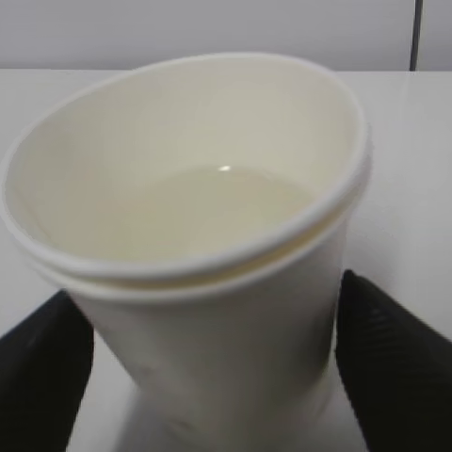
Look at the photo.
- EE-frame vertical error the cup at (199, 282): Up: 33 mm
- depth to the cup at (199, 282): 72 mm
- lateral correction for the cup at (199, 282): Left: 3 mm
